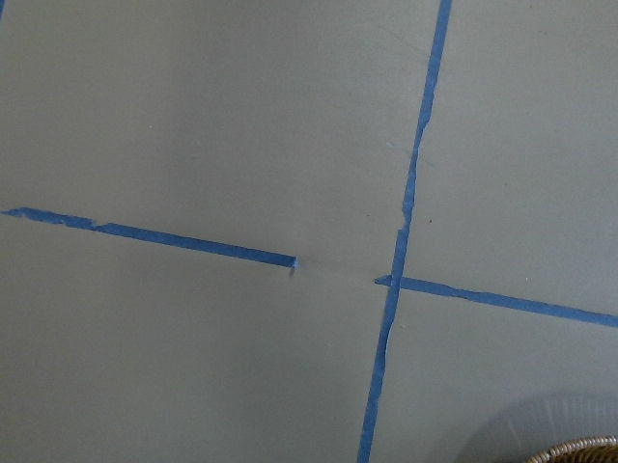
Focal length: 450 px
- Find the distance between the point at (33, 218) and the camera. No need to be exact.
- 39 centimetres
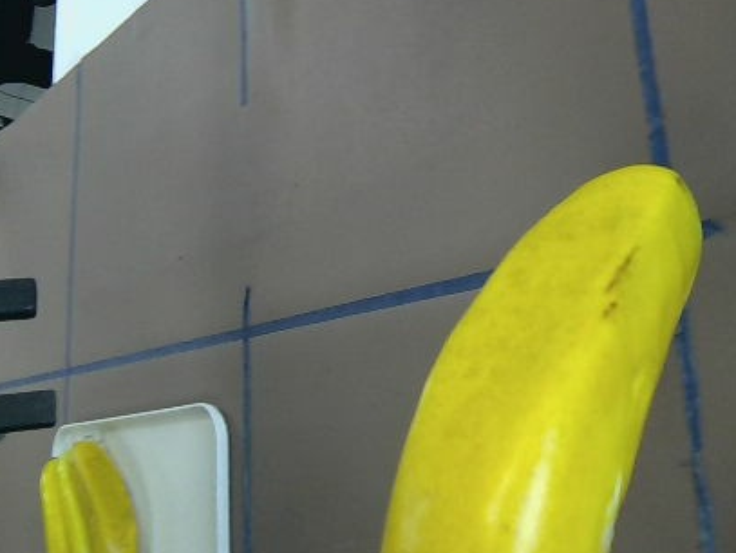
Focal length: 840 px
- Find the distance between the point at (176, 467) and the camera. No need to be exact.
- 78 centimetres
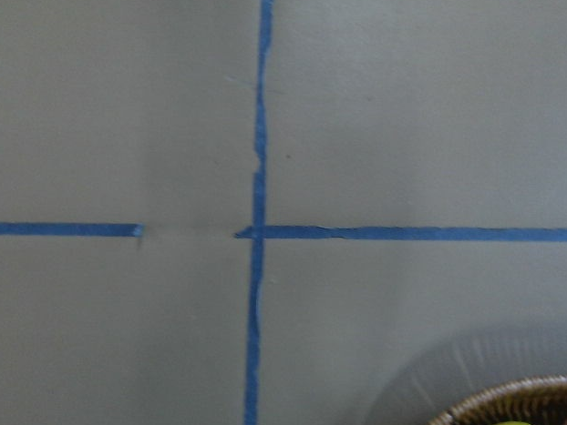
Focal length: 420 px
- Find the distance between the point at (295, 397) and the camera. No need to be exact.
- 31 centimetres
